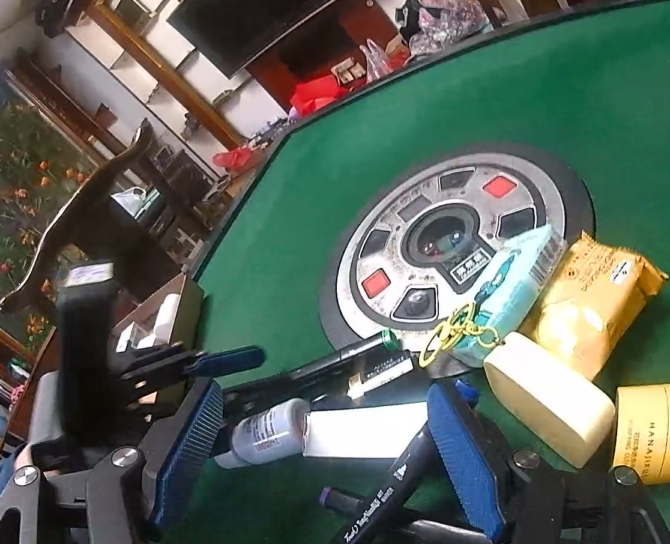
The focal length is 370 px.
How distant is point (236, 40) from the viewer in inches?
80.38

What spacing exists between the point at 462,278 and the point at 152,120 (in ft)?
11.09

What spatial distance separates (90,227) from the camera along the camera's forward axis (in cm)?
53.7

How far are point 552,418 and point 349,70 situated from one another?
243.5cm

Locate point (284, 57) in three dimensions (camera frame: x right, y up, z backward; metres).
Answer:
(-0.324, 1.454, -2.179)

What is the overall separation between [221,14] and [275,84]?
0.67 metres

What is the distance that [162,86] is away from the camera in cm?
249.3

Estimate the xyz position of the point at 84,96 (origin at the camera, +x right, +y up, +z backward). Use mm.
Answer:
(-2404, 1747, -2679)

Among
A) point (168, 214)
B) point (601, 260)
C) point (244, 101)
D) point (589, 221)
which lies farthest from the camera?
point (244, 101)

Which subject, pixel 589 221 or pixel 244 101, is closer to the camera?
pixel 589 221

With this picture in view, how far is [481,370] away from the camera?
0.18 meters

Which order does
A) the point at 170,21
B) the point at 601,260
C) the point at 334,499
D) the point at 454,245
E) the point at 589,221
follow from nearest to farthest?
the point at 601,260, the point at 334,499, the point at 589,221, the point at 454,245, the point at 170,21

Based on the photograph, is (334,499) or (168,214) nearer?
(334,499)

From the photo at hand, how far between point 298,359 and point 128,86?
10.978 ft

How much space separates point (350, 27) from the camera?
1.91m

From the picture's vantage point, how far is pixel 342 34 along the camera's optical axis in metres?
1.96

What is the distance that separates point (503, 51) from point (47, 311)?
2.579 ft

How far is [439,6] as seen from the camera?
1329 millimetres

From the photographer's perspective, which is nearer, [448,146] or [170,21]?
[448,146]

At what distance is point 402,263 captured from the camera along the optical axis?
27.8cm

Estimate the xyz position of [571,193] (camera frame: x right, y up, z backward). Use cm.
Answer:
(16.2, 5.5, -21.2)

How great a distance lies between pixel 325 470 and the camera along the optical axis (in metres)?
0.20

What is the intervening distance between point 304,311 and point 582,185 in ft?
0.81
